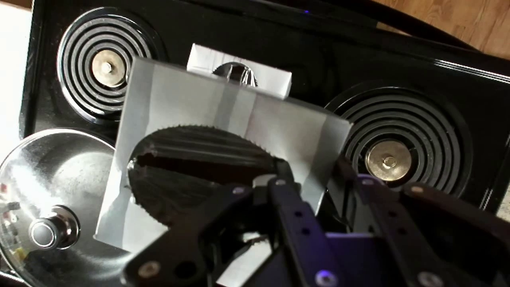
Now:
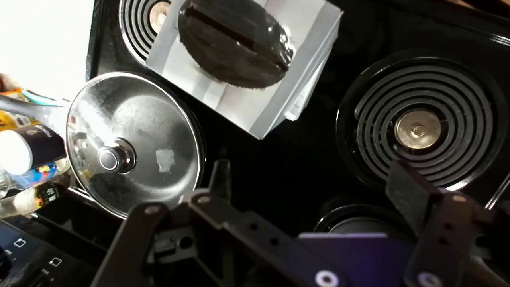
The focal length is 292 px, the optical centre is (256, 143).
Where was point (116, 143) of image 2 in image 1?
[54, 212]
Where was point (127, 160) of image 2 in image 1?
[68, 231]
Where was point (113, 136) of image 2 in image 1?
[51, 203]
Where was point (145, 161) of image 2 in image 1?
[91, 229]
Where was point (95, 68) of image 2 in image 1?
[30, 126]
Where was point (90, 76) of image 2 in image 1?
[23, 135]
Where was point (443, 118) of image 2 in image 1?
[411, 146]
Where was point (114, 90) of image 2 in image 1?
[50, 149]
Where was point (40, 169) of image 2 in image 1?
out of view
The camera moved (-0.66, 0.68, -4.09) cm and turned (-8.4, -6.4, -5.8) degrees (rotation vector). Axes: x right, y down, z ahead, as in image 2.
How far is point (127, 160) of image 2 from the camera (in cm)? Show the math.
Match in image 1: (68, 231)
Lens distortion: small
Without the rotation = (68, 231) rotated by (8.4, 6.4, 5.8) degrees = (110, 166)
Disparity in x = 110 − 127 = -17 px
Pixels from centre = 110 − 256 = -146 px
Depth = (focal length × move right − pixels from centre × move ahead) ÷ disparity = (292 × (-0.66) − (-146) × (-4.09)) ÷ (-17) = (-192.72 − 597.14) ÷ (-17) = -789.86 ÷ (-17) = 46.5 cm
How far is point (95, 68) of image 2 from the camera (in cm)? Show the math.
Match in image 1: (30, 126)
Lens distortion: small
Without the rotation = (30, 126) rotated by (8.4, 6.4, 5.8) degrees = (78, 65)
Disparity in x = 78 − 95 = -17 px
Pixels from centre = 78 − 256 = -178 px
Depth = (focal length × move right − pixels from centre × move ahead) ÷ disparity = (292 × (-0.66) − (-178) × (-4.09)) ÷ (-17) = (-192.72 − 728.02) ÷ (-17) = -920.74 ÷ (-17) = 54.2 cm
